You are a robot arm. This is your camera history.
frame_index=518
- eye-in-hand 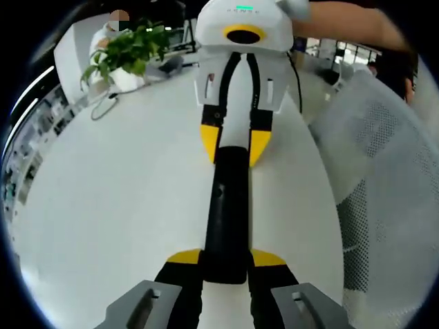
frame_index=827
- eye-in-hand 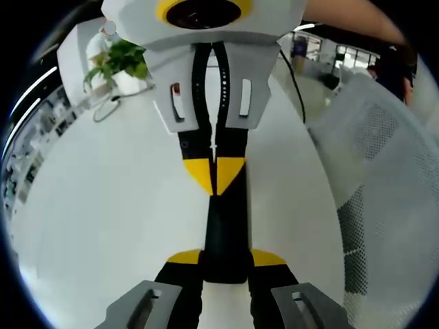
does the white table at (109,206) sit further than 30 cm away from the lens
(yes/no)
No.
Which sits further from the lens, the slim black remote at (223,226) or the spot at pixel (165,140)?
spot at pixel (165,140)
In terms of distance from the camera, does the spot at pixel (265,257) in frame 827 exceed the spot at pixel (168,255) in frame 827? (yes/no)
No.
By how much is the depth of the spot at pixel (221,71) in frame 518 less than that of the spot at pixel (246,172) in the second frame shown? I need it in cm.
4.8
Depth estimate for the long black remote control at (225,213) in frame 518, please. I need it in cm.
12.5
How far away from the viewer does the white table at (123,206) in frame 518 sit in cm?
15.3
